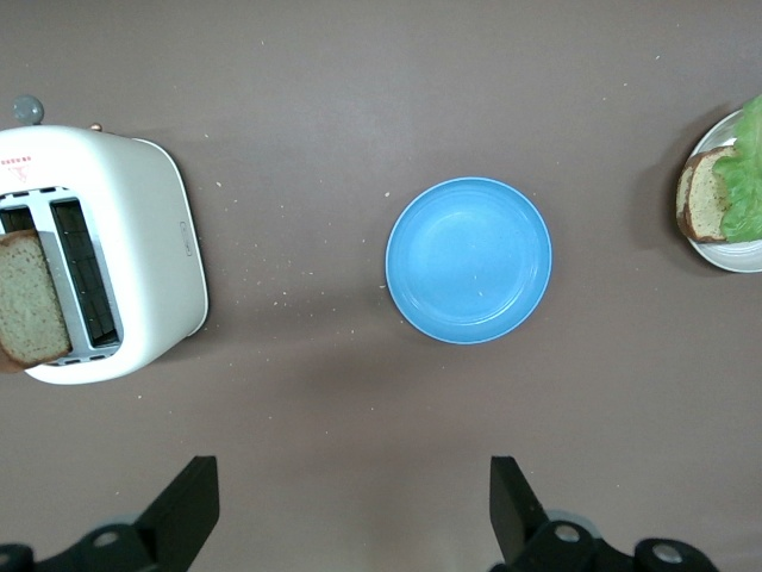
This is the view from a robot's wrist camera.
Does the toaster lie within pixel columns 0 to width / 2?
Yes.
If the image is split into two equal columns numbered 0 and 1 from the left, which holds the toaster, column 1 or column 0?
Column 0.
